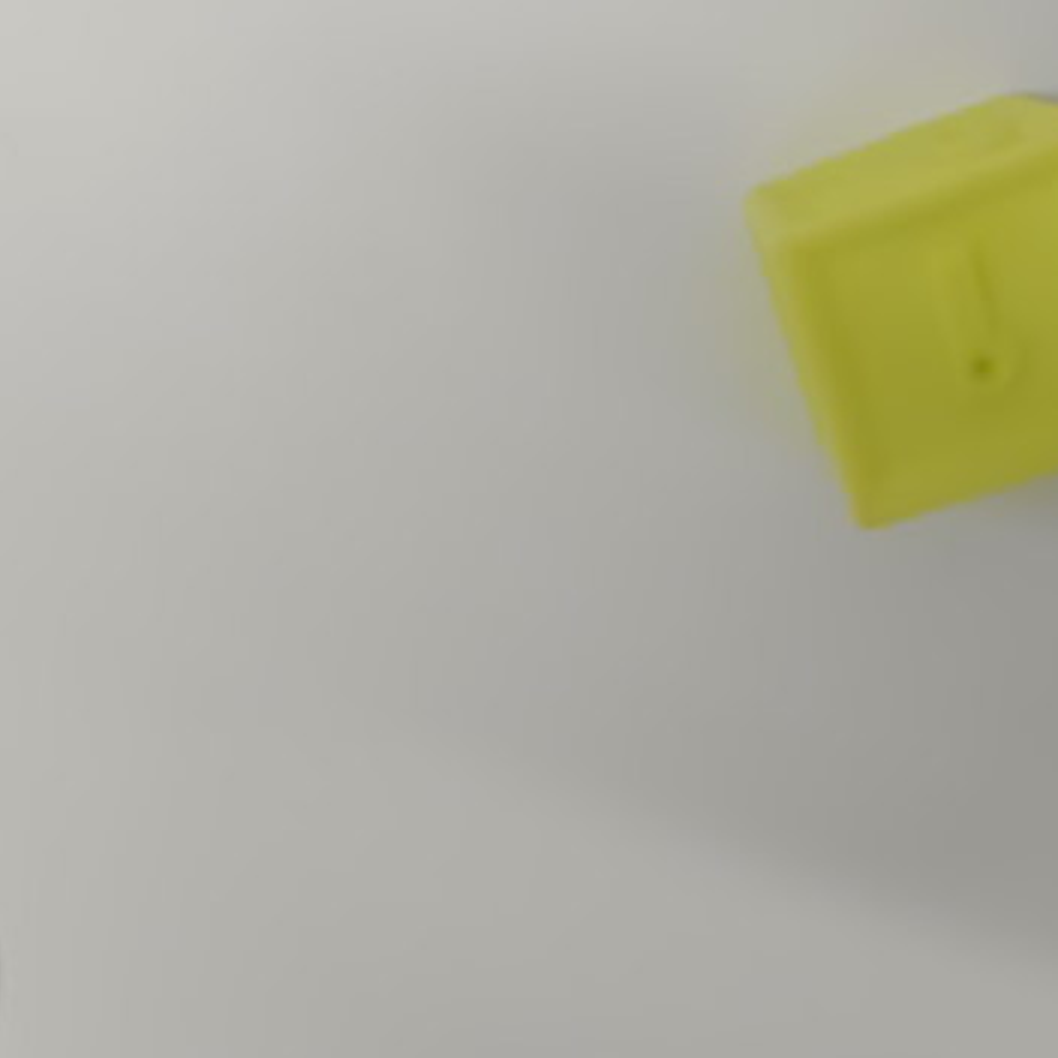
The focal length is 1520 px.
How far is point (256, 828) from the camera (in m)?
0.334
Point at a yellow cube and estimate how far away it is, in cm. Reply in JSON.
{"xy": [948, 266], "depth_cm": 25.1}
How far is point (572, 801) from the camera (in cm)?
33.3
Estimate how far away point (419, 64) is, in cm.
28.8
